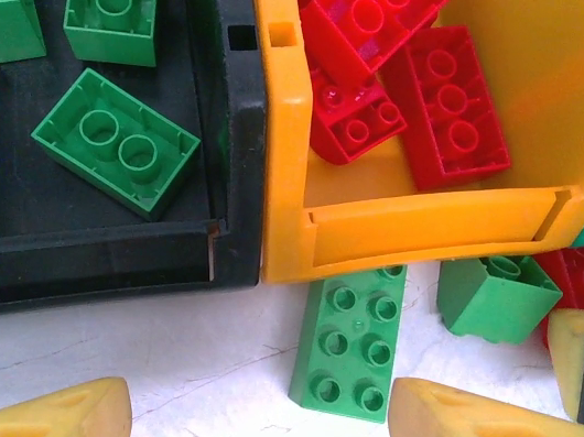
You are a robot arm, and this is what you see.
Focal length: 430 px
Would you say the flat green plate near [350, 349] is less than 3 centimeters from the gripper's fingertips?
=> no
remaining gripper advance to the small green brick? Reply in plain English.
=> For the fingertips to be even with the small green brick, the arm must advance 6.6 centimeters.
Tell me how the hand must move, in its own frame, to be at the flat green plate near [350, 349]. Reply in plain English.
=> The fingertips will meet the flat green plate near [350, 349] after a gripper-frame move of 3.3 centimeters to the right, 3.1 centimeters down and 5.3 centimeters forward.
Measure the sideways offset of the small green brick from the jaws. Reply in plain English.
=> The lateral offset of the small green brick from the gripper fingertips is 8.8 centimeters to the right.
